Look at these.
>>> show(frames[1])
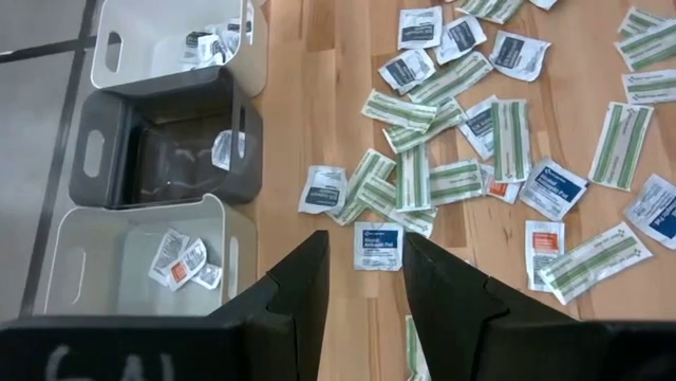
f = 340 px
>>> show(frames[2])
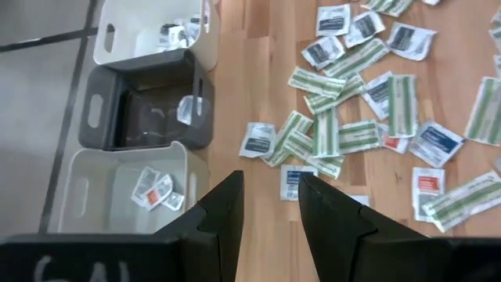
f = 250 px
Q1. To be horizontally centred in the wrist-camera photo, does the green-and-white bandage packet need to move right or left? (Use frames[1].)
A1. Left

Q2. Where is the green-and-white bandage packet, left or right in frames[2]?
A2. Right

